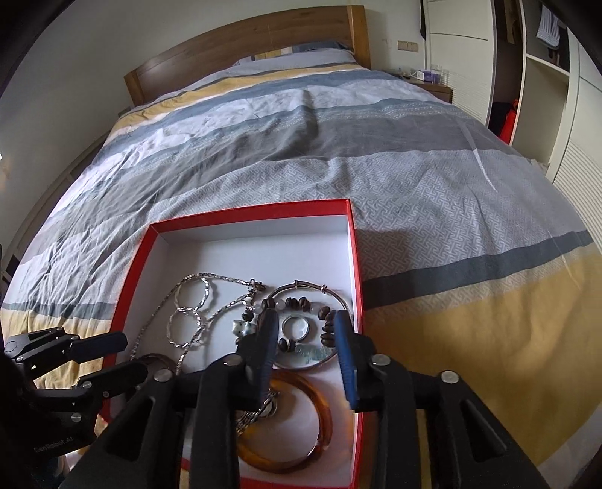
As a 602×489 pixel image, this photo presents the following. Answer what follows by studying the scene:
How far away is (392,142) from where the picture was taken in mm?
289

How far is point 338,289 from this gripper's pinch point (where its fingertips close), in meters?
0.051

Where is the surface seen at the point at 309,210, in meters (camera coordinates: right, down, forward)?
(0.002, -0.037, 0.187)

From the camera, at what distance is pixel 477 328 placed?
127 mm

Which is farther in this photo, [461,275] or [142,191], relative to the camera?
[142,191]

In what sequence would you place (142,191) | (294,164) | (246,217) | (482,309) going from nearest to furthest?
(482,309) < (246,217) < (294,164) < (142,191)

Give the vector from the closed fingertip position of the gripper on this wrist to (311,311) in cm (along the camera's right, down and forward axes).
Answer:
(0.3, 0.4, 3.8)

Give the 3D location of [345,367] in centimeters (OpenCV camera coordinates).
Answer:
(1.4, 4.1, 7.8)

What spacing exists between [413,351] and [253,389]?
4.38 inches

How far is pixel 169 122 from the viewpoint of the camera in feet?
2.424

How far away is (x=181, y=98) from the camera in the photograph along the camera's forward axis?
968 millimetres

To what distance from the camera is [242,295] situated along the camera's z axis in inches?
7.27

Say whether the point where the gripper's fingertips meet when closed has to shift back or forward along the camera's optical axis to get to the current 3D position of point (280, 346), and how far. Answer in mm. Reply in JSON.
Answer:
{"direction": "forward", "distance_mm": 24}

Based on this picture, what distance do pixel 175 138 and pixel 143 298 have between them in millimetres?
547

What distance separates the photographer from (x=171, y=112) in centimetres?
90.4

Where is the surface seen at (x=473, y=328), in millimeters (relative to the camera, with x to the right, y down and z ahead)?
(119, 51, 128)

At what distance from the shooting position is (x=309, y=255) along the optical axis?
19.4 centimetres

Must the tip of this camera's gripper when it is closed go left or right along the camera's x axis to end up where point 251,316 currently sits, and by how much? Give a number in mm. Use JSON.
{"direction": "left", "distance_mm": 42}

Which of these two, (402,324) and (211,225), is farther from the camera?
(211,225)

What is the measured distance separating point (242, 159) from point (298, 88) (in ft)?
1.799

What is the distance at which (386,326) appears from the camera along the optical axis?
0.148m

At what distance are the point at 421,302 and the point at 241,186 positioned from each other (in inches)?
9.14

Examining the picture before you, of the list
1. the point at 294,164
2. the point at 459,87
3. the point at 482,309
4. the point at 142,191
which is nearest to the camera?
the point at 482,309

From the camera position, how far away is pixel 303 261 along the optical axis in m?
0.192

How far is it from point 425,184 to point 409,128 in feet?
0.556

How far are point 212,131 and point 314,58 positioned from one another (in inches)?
40.06

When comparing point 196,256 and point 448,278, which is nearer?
point 448,278
